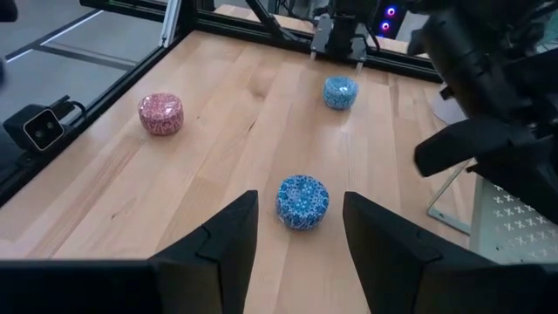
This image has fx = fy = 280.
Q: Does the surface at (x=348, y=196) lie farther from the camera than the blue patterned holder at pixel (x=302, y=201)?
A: no
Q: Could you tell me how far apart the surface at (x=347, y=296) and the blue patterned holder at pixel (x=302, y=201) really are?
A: 10.9 cm
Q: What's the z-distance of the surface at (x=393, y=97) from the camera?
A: 57.3 cm
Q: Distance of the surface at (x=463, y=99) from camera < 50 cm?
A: yes
